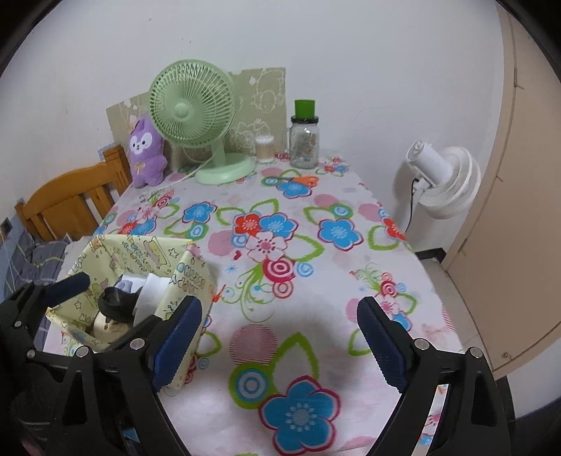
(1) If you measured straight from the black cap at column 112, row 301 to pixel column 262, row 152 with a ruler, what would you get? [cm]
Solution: 52.5
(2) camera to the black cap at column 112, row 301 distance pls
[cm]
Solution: 22.1
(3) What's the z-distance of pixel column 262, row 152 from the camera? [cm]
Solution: 58.3
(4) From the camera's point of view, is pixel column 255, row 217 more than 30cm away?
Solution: yes
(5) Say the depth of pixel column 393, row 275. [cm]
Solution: 29.6
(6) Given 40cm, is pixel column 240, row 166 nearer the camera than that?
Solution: no
